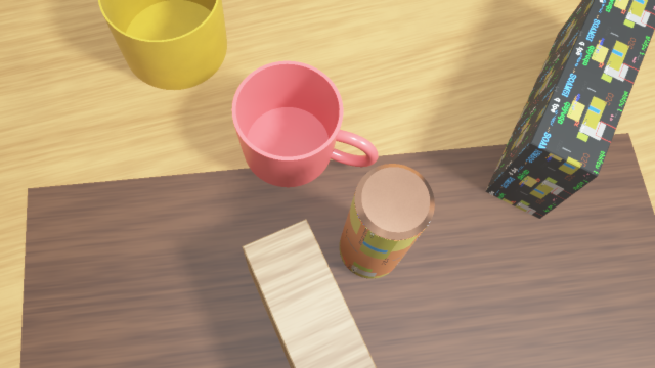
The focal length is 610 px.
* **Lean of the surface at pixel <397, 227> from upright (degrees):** 88°
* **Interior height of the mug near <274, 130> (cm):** 6.9 cm
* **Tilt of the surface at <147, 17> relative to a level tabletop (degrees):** 0°
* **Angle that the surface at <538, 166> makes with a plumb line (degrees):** 0°
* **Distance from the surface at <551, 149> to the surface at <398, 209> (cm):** 13.3 cm
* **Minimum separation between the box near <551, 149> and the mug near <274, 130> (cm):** 10.3 cm
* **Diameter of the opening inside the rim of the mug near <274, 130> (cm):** 8.2 cm
